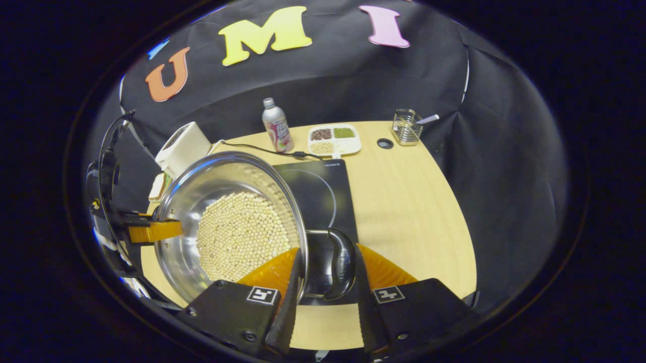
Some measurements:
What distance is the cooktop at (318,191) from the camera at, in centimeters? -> approx. 33.1 cm
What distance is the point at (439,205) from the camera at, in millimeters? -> approx. 324 mm
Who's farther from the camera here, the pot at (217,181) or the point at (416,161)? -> the point at (416,161)
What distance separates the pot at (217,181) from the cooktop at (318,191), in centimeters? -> approx. 19.5 cm
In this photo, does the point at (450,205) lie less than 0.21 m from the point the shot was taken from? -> no
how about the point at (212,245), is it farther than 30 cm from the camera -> no
